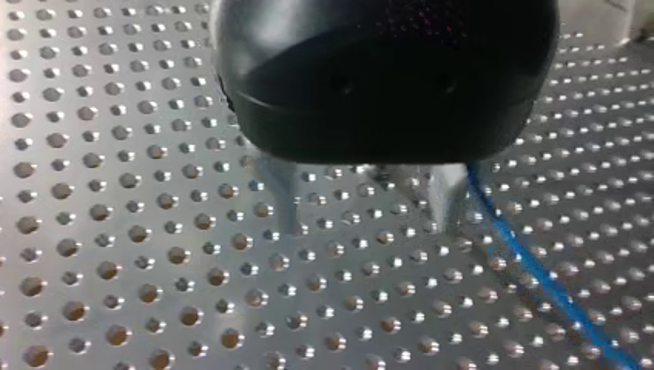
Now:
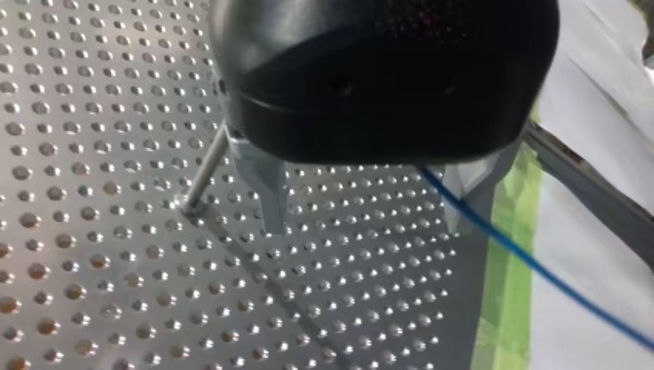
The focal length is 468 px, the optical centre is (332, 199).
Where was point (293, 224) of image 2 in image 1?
[491, 183]
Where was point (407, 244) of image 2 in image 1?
[629, 201]
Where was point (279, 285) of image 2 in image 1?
[488, 253]
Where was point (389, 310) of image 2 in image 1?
[622, 280]
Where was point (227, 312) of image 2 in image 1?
[436, 283]
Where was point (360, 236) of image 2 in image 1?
[570, 194]
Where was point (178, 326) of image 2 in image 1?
[387, 298]
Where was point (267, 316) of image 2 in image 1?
[481, 288]
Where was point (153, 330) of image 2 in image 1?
[362, 303]
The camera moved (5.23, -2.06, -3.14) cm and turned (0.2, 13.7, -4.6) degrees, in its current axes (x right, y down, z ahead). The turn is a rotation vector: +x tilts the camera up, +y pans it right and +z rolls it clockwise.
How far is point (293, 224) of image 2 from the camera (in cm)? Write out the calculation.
Match in image 1: (491, 183)
Lens distortion: small
With the camera's turn undone = (491, 183) rotated by (-0.2, -13.7, 4.6) degrees = (374, 193)
Shift in x = 374 − 293 = 81 px
Pixels from centre = 374 − 332 = 42 px
Depth = (focal length × move right − pixels from centre × move ahead) ÷ shift = (468 × 5.23 − 42 × (-3.14)) ÷ 81 = (2447.64 − (-131.88)) ÷ 81 = 2579.52 ÷ 81 = 31.8 cm
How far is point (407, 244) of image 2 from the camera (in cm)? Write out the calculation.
Match in image 1: (629, 201)
Lens distortion: small
With the camera's turn undone = (629, 201) rotated by (-0.2, -13.7, 4.6) degrees = (490, 219)
Shift in x = 490 − 407 = 83 px
Pixels from centre = 490 − 332 = 158 px
Depth = (focal length × move right − pixels from centre × move ahead) ÷ shift = (468 × 5.23 − 158 × (-3.14)) ÷ 83 = (2447.64 − (-496.12)) ÷ 83 = 2943.76 ÷ 83 = 35.5 cm
